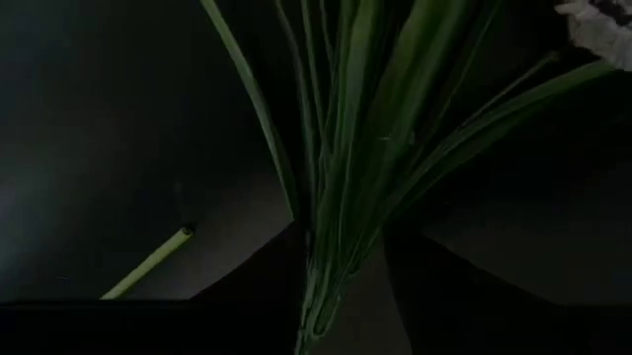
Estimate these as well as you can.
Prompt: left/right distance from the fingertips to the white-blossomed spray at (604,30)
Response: Roughly 50 millimetres right for the white-blossomed spray at (604,30).

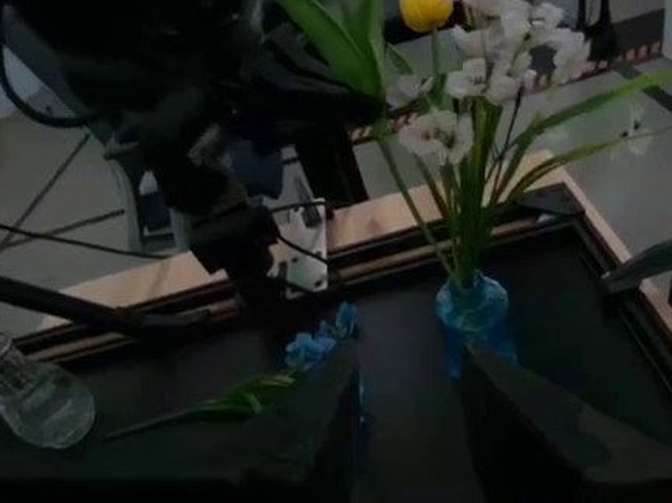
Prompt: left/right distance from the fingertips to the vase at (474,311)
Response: Roughly 77 millimetres right for the vase at (474,311).

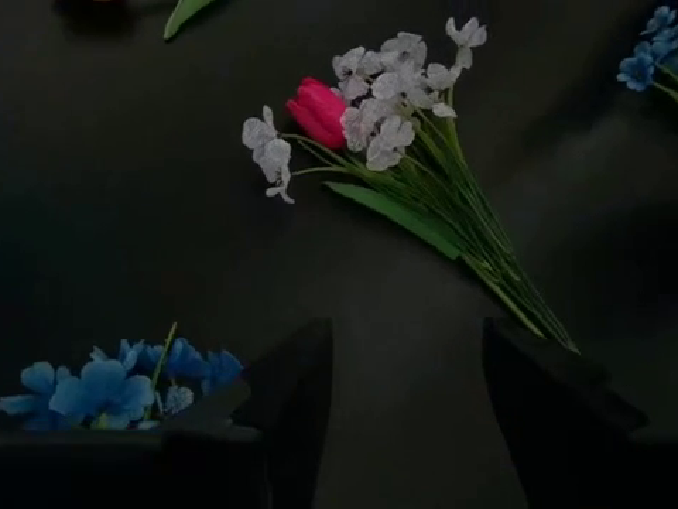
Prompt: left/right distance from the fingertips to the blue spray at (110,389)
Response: Roughly 123 millimetres left for the blue spray at (110,389).

